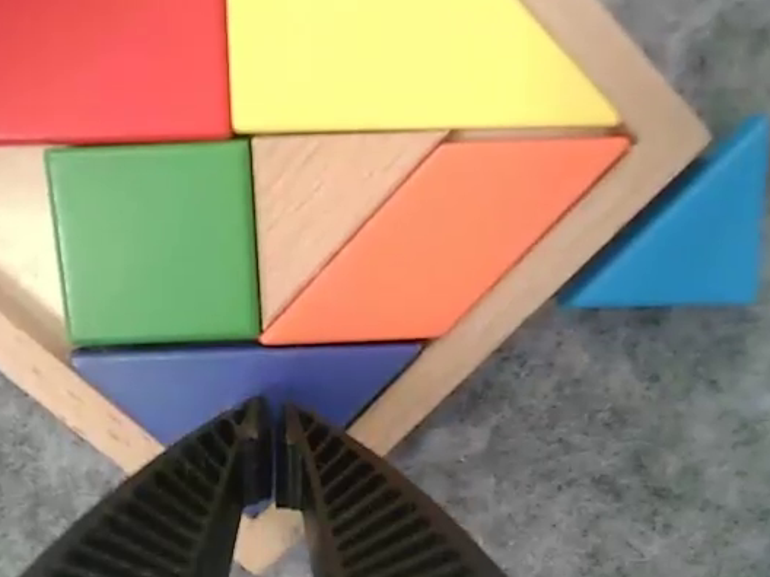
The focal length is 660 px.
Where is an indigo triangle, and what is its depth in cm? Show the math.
Position in the image: (239, 375)
Edge pixels: (110, 397), (388, 384)
Size in the image = sqrt((388 - 110)**2 + (397 - 384)**2) = 278 px
Physical size ~ 5.2 cm
Distance = focal length * physical size / size in the image = 660 * 5.2 / 278 = 12.3 cm
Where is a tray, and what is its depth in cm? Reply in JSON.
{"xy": [530, 280], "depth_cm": 12.2}
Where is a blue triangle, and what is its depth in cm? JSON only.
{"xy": [683, 244], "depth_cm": 12.2}
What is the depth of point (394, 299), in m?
0.120
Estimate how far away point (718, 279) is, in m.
0.123
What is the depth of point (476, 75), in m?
0.112
